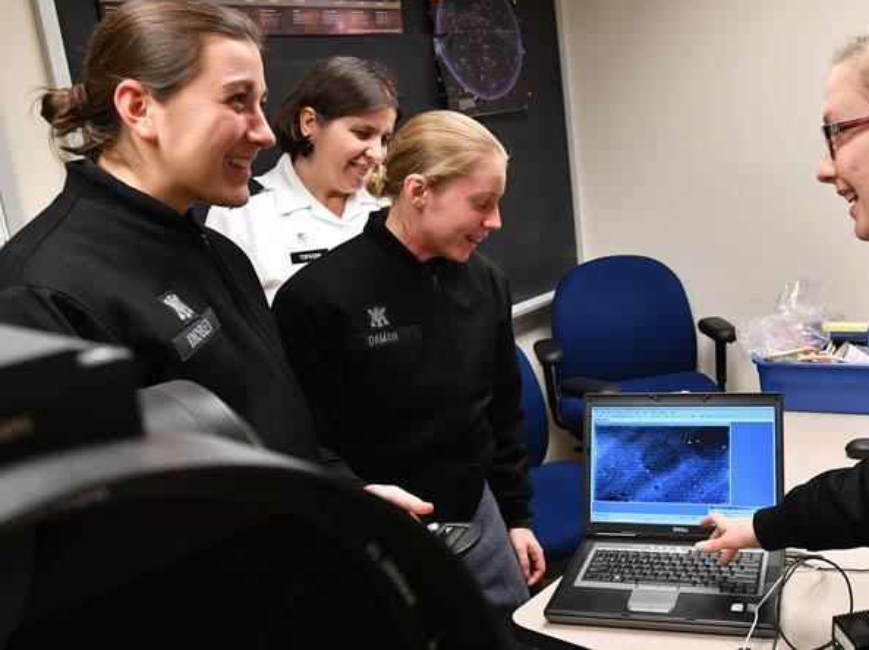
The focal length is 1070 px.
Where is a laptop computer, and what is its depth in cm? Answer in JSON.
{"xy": [668, 510], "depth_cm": 173.2}
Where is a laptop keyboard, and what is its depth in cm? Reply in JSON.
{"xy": [676, 570], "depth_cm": 164.9}
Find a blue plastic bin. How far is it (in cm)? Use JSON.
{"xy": [833, 384], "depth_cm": 234.9}
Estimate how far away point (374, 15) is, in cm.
278.6
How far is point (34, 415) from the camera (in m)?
0.614
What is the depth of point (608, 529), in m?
1.748
